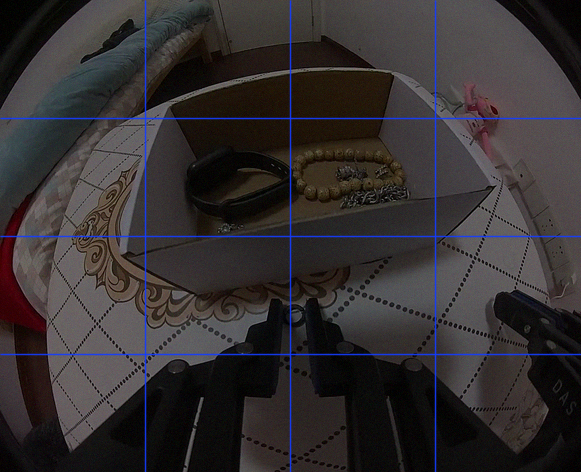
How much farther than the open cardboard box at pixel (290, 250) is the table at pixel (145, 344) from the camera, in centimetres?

2.9 cm

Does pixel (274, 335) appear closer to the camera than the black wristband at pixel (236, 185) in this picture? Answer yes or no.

yes

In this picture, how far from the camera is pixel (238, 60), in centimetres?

131.1 cm

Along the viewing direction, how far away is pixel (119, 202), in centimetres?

18.0 cm

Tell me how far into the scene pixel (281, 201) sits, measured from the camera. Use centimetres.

15.8 cm

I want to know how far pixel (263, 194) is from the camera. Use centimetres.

14.4 cm

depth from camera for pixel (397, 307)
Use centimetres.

12.7 cm

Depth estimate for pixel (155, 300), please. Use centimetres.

13.8 cm

